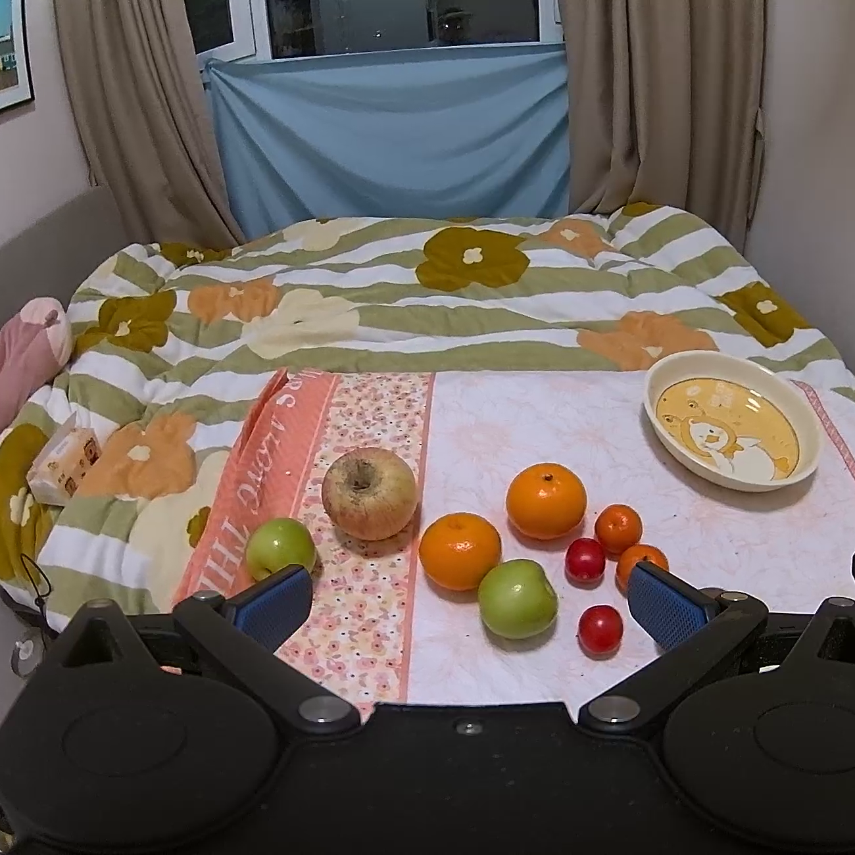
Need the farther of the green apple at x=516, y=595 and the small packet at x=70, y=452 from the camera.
The small packet.
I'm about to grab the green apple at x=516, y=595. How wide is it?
1.9 inches.
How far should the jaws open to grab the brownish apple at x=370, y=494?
2.8 inches.
